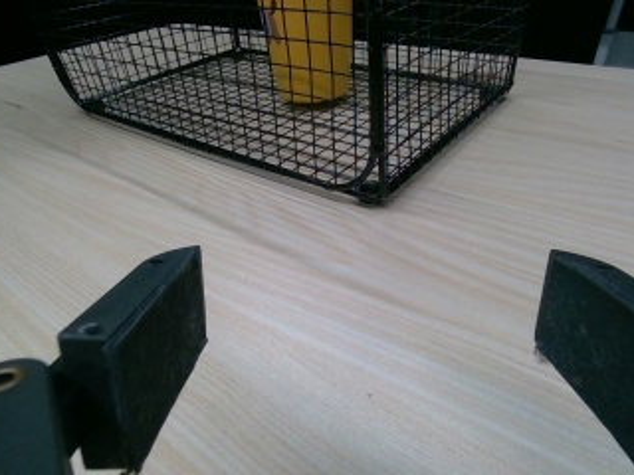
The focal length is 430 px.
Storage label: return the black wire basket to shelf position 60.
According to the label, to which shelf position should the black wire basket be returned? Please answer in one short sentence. The basket should be returned to shelf position 60.
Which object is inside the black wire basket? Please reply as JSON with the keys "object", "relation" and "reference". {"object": "yellow cylindrical object", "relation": "in", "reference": "black wire basket"}
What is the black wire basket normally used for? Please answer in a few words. Holding and storing items
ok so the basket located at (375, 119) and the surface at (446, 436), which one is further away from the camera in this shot The basket located at (375, 119).
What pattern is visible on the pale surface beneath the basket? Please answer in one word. Woodgrain
